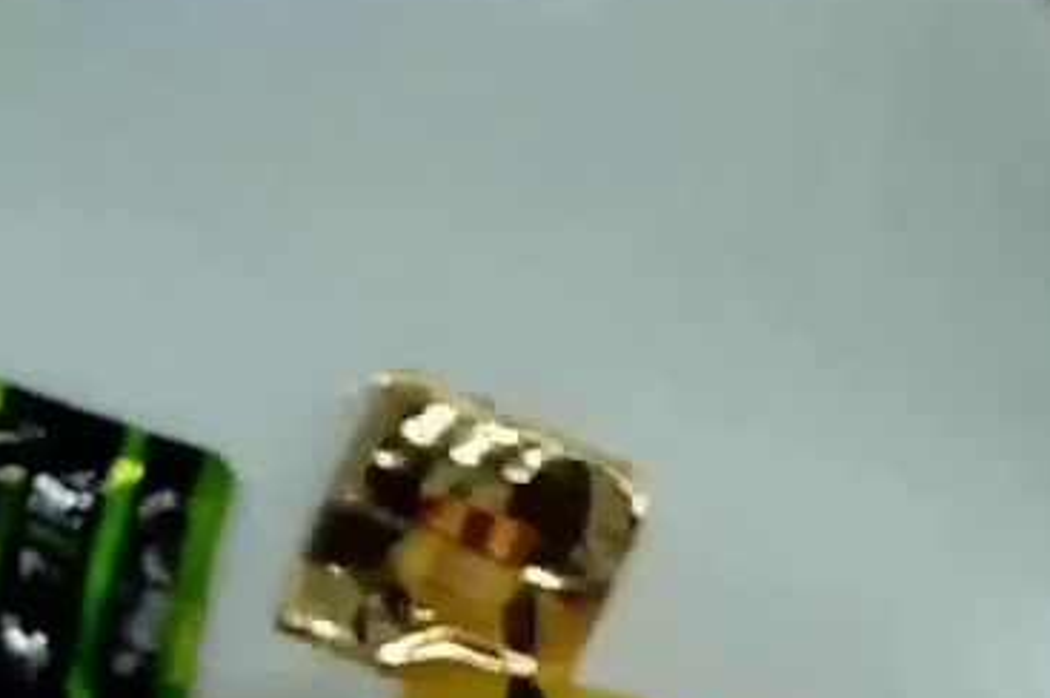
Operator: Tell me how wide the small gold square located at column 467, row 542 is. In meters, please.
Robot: 0.07 m
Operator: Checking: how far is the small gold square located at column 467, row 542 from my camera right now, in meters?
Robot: 0.13 m
